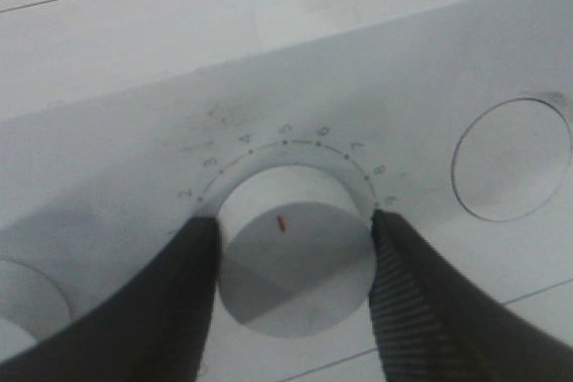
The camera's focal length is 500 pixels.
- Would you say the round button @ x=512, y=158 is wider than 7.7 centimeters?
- No
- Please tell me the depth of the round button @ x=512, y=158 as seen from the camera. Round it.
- Around 13 centimeters
